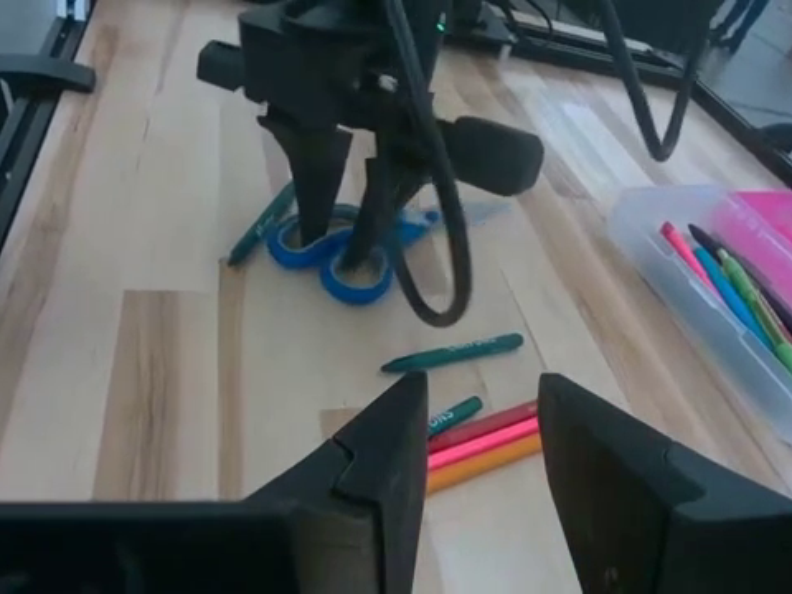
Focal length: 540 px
1. Tool tip moves 500 mm along its heading. Still short of the scissors at (337, 256) afterwards? Answer in JSON.
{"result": false}
2. Hey, is the hand aimed at the scissors at (337, 256) to within about 44 mm? Answer in JSON.
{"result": false}
